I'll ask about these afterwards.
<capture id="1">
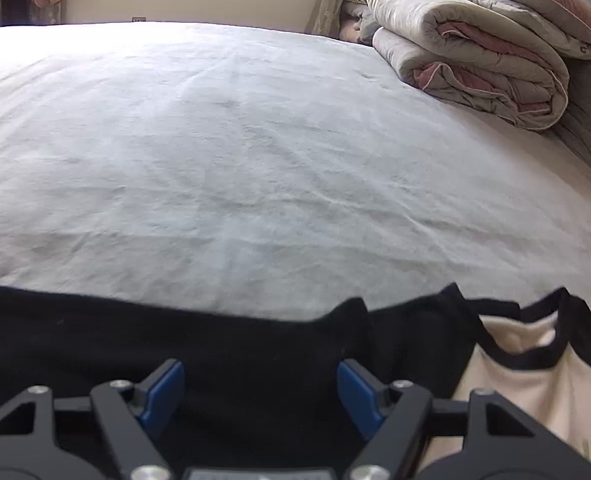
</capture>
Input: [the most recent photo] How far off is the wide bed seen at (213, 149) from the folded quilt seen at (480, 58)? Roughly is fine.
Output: 77 centimeters
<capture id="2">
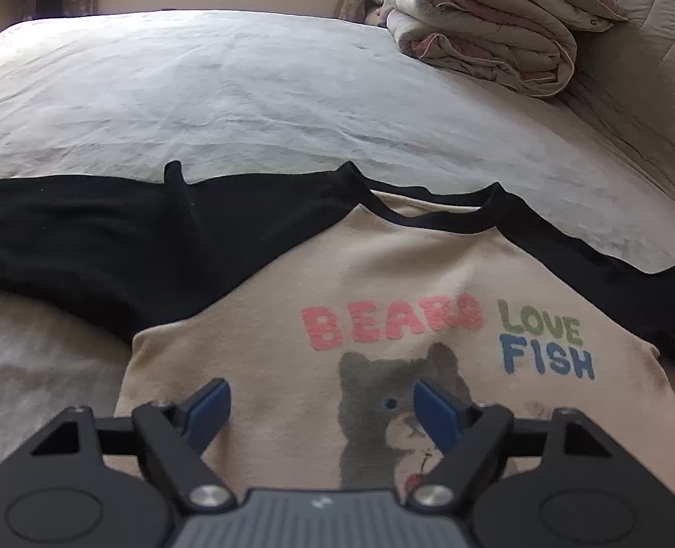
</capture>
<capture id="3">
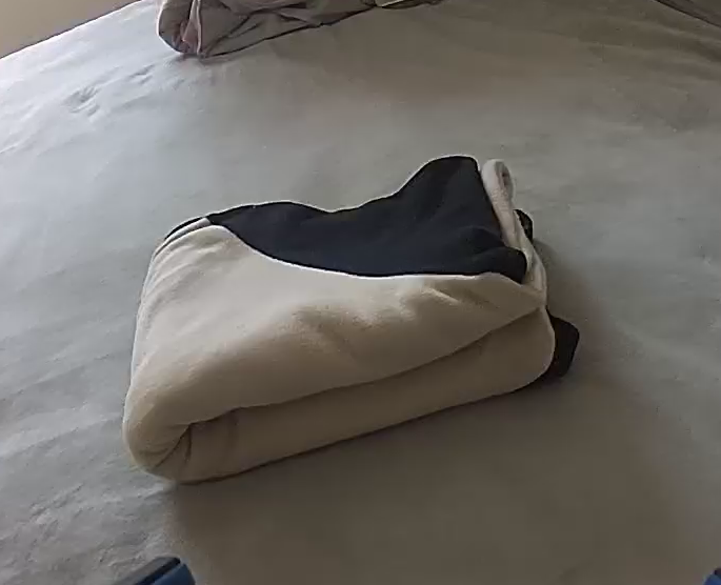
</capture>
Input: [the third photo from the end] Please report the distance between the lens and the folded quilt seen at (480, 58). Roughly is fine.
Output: 78 centimeters
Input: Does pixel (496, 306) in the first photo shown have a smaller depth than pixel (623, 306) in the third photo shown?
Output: yes
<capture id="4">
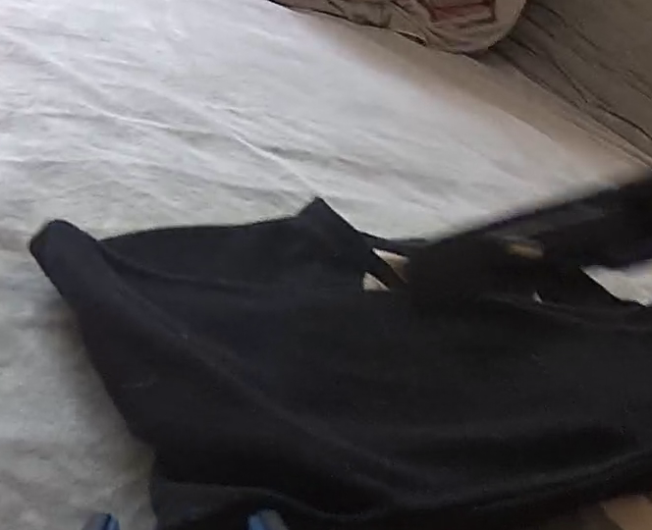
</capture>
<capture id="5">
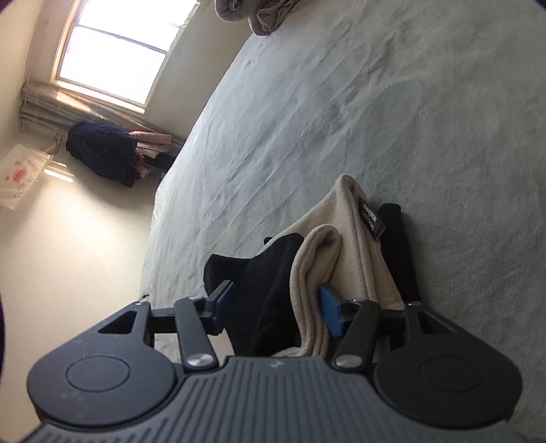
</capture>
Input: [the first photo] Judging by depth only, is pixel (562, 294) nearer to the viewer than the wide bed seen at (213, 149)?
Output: yes
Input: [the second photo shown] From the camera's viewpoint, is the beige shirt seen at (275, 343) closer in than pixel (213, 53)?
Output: yes
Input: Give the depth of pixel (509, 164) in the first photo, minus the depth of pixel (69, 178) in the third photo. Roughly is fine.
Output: -11 centimeters
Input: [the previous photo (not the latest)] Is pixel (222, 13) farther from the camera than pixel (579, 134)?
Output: no
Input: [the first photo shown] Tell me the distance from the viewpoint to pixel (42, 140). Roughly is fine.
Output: 34 centimeters
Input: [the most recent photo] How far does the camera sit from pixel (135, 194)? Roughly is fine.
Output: 244 centimeters
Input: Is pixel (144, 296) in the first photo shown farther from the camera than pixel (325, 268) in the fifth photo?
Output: yes
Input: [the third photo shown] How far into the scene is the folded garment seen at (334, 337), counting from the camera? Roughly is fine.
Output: 31 centimeters
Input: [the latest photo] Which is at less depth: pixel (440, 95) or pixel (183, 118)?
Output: pixel (440, 95)
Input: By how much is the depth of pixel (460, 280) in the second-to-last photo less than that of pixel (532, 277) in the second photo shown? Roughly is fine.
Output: 8 centimeters
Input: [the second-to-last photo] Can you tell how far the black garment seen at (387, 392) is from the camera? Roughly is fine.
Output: 25 centimeters
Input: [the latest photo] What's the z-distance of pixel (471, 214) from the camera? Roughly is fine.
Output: 13 centimeters
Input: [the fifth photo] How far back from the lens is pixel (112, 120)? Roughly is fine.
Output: 213 centimeters
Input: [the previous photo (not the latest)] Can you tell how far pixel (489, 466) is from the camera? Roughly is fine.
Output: 23 centimeters
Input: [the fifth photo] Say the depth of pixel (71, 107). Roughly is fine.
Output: 182 centimeters
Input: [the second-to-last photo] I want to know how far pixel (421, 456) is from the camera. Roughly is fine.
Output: 21 centimeters
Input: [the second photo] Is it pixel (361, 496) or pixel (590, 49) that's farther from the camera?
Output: pixel (590, 49)
